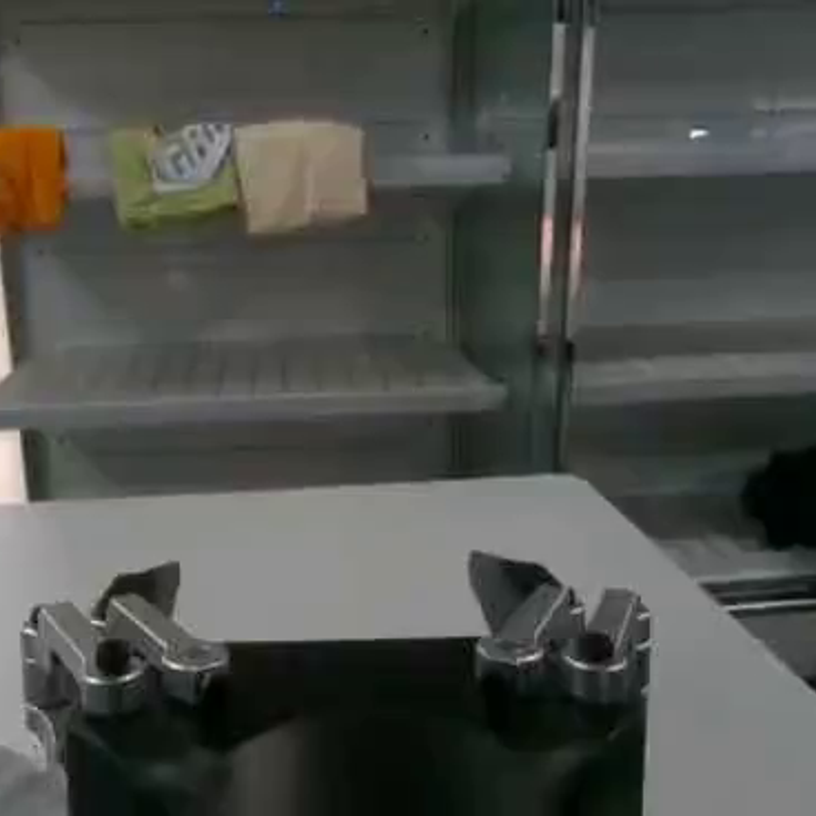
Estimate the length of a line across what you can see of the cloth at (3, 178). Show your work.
Physical span ≈ 15.1 cm
Opposite edges: (0, 129), (7, 233)
Span in pixels = sqrt((7 - 0)^2 + (233 - 129)^2) = 104 px
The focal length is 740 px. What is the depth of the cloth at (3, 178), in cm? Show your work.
Distance = focal length * physical span / span in pixels = 740 * 15.1 / 104 = 107.4 cm
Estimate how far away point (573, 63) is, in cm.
98.8
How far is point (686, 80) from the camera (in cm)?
147.7
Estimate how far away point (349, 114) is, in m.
1.47
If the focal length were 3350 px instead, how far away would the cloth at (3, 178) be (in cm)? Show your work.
Distance = focal length * physical span / span in pixels = 3350 * 15.1 / 104 = 486.4 cm
